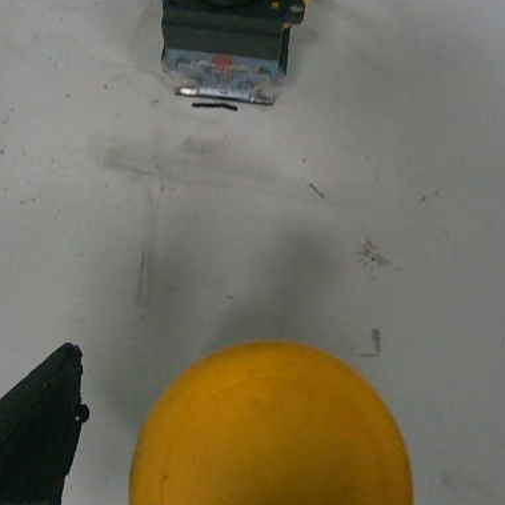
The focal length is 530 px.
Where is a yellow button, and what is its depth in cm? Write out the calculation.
Location: (269, 443)
Opposite edges: (139, 441), (403, 441)
Size in the image = 403 - 139 = 264 px
True size ≈ 3.9 cm
Distance from the camera = focal length × true size / size in the image = 530 × 3.9 / 264 = 7.8 cm
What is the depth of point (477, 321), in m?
0.15
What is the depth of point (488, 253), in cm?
15.6
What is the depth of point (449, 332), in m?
0.15
